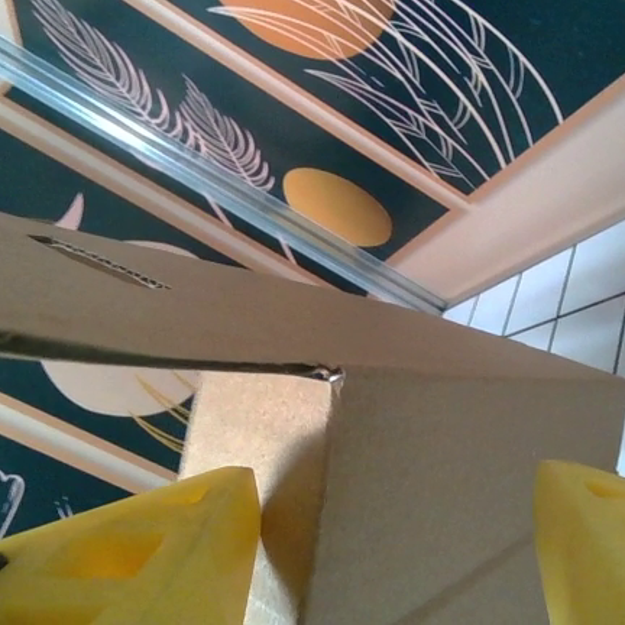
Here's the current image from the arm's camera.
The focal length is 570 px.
What distance along the pointing axis separates the jaws from the cardboard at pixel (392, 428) in cm? Roughly is fine.
=> About 1 cm.
